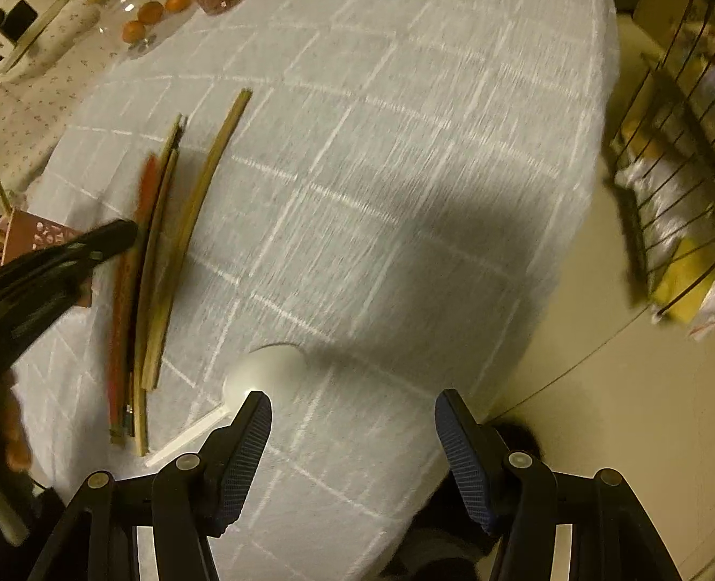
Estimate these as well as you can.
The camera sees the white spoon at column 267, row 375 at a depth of 177 mm.
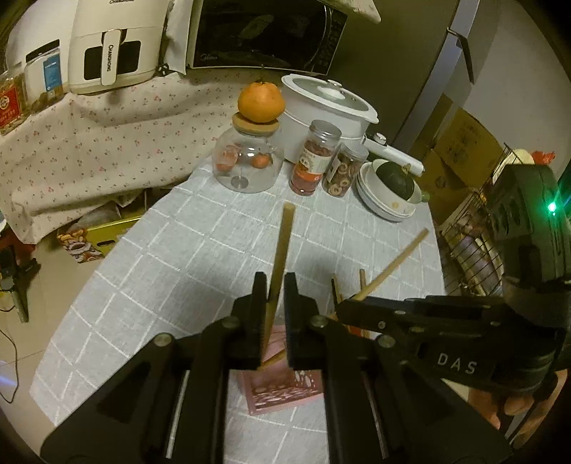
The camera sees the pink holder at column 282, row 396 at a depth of 155 mm.
